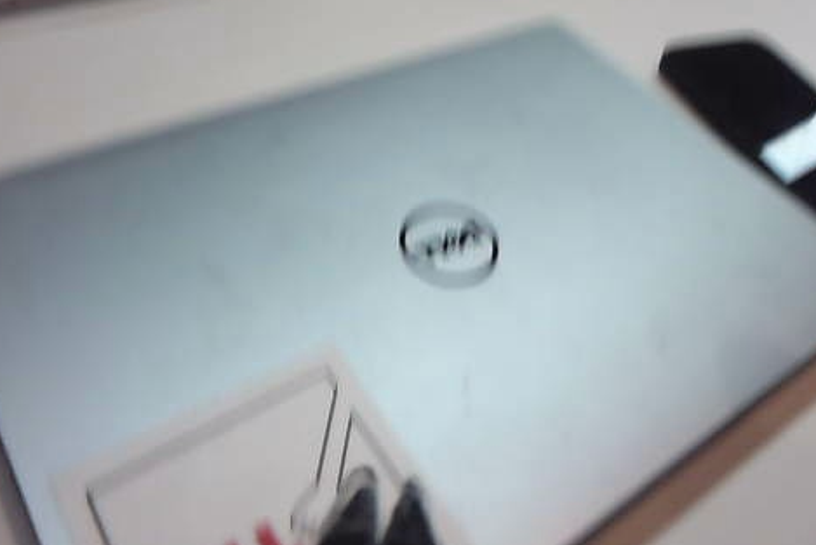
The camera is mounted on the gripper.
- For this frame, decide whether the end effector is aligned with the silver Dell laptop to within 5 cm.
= No.
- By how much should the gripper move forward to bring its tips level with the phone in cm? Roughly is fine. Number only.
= 34
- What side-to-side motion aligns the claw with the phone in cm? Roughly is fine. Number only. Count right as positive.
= 18
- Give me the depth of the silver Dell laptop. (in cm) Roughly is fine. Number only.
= 31
